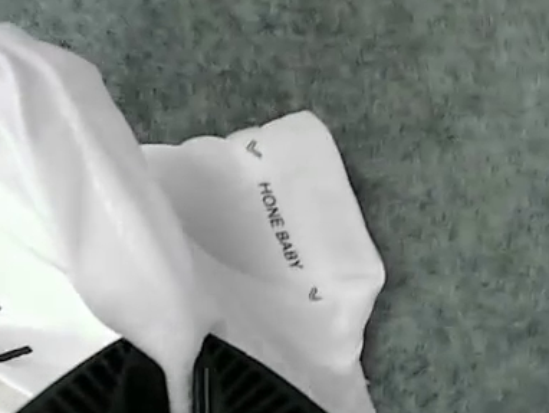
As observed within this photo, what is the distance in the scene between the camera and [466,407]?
0.23 meters

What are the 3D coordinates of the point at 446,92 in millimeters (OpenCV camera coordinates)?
(57, -38, 230)

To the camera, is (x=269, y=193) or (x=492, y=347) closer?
(x=269, y=193)

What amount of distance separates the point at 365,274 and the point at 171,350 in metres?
0.08

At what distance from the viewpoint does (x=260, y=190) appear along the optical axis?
185mm

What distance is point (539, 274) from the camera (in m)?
0.23

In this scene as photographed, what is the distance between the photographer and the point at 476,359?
22.7cm

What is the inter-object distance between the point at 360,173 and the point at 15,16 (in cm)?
11.9

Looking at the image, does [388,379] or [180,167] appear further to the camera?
[388,379]

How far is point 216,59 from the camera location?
21.1 centimetres

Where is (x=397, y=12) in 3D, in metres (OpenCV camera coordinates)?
(0.040, -0.064, 0.228)

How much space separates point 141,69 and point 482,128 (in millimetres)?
116

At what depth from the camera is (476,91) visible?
0.765 feet

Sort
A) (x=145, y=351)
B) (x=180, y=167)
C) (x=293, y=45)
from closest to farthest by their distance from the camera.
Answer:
(x=145, y=351) < (x=180, y=167) < (x=293, y=45)

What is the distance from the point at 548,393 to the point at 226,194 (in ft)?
0.44

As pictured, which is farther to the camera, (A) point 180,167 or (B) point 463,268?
(B) point 463,268

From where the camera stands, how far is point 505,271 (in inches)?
9.11

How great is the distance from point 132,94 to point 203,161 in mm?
39

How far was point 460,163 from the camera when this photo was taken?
22.9cm

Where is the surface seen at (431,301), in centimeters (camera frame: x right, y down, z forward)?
(5.2, 3.2, 22.3)

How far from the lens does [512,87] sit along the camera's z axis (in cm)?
23.7

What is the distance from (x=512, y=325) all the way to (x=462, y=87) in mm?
82

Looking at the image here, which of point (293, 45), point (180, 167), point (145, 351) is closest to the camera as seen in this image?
point (145, 351)
